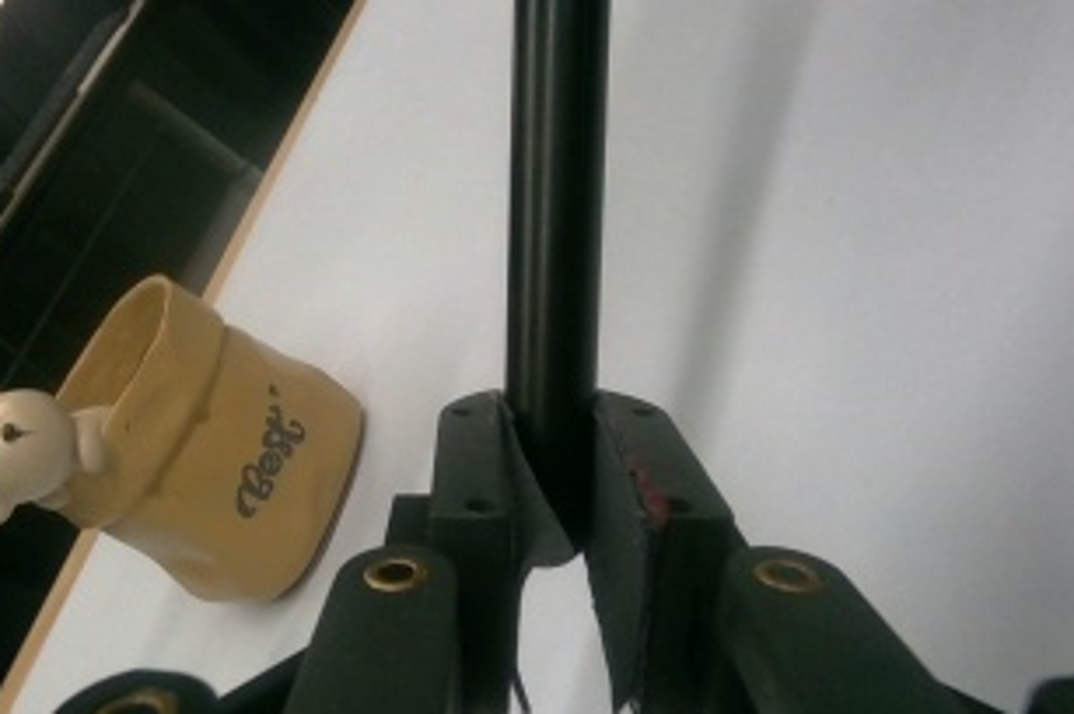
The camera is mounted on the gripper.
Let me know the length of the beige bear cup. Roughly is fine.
Roughly 0.10 meters.

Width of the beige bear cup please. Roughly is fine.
Looks like 0.07 meters.

